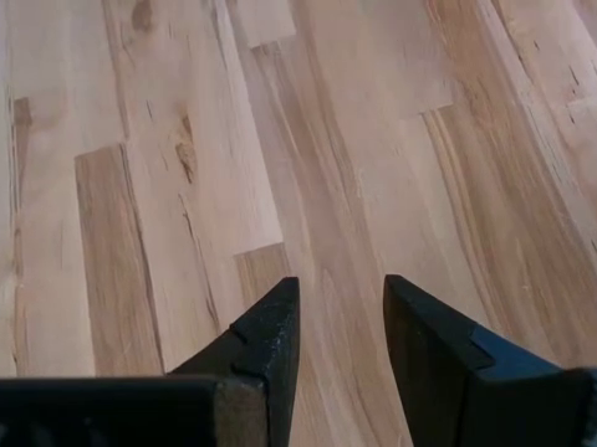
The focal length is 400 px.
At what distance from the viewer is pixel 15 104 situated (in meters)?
0.307

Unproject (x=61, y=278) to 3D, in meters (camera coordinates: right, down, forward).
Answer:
(-0.156, 0.036, 0.265)

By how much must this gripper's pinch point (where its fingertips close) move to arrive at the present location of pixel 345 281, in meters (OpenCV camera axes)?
(0.015, 0.015, 0.128)

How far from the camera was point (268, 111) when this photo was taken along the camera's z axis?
273 millimetres

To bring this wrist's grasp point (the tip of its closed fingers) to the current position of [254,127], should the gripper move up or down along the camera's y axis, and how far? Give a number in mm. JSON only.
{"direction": "up", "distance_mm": 83}

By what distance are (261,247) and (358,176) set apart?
0.075m

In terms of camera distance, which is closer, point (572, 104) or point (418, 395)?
point (418, 395)

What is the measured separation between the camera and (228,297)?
9.66 inches

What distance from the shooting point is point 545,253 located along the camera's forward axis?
0.224m

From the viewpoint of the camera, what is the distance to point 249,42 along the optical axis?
0.290 meters

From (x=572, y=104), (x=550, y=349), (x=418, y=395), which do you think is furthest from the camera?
(x=572, y=104)

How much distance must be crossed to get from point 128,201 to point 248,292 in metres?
0.105

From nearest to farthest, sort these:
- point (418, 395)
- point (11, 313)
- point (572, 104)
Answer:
point (418, 395), point (572, 104), point (11, 313)

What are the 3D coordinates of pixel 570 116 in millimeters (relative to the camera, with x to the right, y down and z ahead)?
(166, -66, 242)

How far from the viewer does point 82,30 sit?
12.45 inches

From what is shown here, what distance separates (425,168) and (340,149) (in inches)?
2.15

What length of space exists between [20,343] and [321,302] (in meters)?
0.195

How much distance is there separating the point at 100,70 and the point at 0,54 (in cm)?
9.3

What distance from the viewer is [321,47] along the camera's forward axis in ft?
0.918

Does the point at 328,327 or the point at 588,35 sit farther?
the point at 588,35

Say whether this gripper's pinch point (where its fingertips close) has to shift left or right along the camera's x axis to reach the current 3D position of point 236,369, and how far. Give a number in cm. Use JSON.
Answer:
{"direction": "left", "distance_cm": 2.1}

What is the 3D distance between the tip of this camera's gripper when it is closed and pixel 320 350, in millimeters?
132

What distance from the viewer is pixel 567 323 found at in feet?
0.701

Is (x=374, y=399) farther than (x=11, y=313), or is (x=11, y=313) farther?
(x=11, y=313)

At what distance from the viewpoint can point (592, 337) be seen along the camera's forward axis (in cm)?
21.0

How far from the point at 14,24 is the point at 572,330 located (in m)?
0.453

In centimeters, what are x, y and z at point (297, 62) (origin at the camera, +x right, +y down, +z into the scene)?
(0.0, -11.2, 27.9)
